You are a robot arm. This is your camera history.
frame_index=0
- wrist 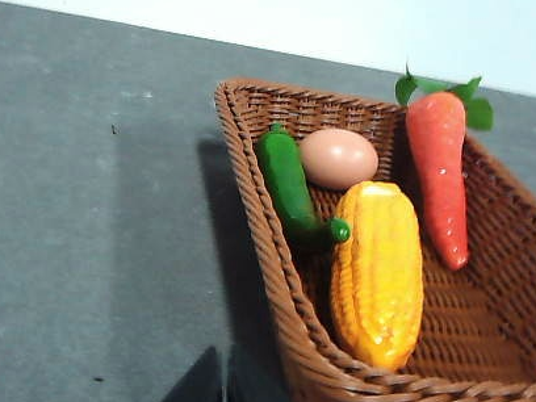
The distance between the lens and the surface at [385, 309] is 274 mm.
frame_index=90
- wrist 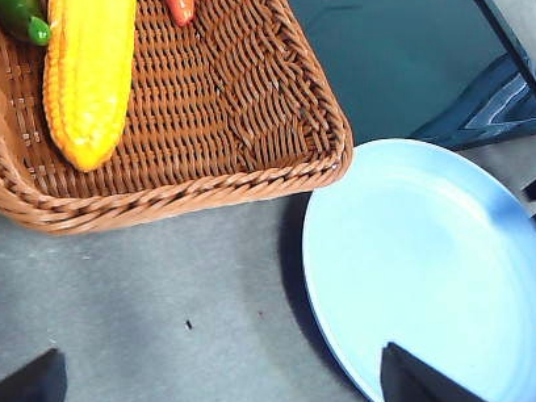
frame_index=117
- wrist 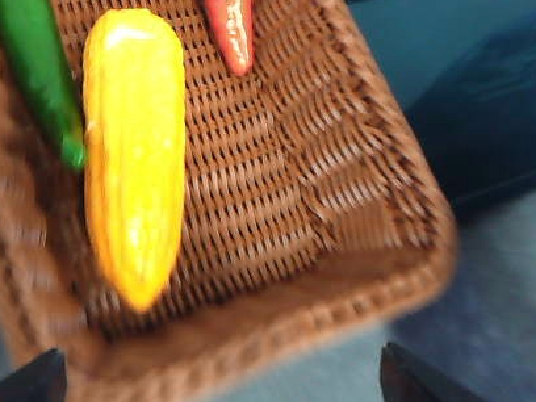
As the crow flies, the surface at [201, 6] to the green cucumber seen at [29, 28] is 106 mm.
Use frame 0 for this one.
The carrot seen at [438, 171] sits 422 mm from the camera.
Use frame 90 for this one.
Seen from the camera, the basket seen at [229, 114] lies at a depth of 379 mm.
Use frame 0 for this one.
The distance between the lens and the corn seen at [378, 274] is 288 mm.
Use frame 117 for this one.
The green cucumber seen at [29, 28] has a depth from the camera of 282 mm.
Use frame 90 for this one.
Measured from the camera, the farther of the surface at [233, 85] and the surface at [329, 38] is the surface at [329, 38].
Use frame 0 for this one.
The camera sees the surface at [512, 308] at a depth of 356 mm.
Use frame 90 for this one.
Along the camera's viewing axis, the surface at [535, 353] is 406 mm out.
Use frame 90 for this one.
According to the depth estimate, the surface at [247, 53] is 376 mm from the camera.
